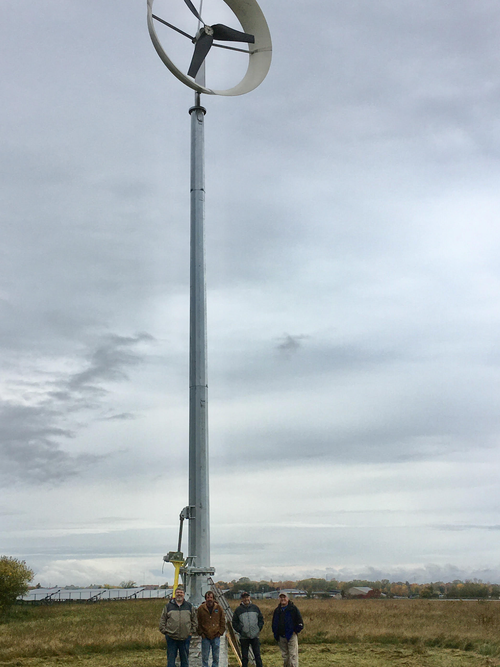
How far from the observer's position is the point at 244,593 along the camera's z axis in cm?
1429

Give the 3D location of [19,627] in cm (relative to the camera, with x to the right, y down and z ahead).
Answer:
(-990, 1264, 2828)

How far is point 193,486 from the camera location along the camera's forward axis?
16432 mm

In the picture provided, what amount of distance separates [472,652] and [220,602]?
8.59 meters

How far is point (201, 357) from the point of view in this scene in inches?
683

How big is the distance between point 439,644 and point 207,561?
9509 millimetres

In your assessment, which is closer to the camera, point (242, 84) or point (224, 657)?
point (224, 657)

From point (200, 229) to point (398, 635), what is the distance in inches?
589

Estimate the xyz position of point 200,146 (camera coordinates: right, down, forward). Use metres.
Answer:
(-1.41, -5.22, 18.96)

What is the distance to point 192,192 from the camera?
18.7m

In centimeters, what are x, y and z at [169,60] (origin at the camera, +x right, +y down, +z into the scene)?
(-221, -740, 1849)

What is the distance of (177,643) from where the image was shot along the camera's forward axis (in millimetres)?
13848

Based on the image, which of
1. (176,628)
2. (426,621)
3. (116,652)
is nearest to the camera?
(176,628)

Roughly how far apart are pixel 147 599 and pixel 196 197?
55867mm

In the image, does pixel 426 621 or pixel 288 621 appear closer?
pixel 288 621

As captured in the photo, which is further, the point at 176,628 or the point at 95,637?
the point at 95,637

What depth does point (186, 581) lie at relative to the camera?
15.9 meters

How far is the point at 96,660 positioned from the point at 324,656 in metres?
6.21

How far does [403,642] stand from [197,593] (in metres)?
9.55

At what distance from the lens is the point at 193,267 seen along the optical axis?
18108 mm

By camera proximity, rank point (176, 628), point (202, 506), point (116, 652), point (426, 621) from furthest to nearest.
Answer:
point (426, 621) > point (116, 652) > point (202, 506) > point (176, 628)

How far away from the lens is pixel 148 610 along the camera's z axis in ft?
125

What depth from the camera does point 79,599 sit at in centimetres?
6319
